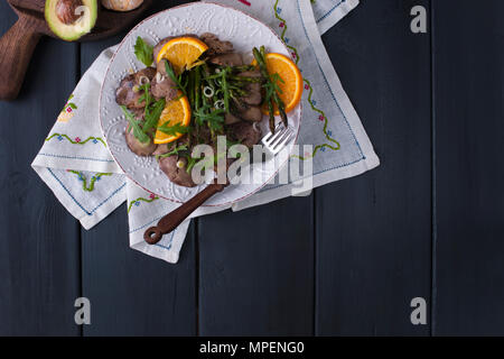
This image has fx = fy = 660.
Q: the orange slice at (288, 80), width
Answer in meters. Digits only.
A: 0.065
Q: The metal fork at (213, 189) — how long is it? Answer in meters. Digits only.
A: 0.209
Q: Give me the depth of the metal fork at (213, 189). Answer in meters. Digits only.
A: 0.745
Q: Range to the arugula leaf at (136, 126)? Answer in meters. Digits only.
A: 0.736
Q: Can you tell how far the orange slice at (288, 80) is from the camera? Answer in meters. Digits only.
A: 0.745
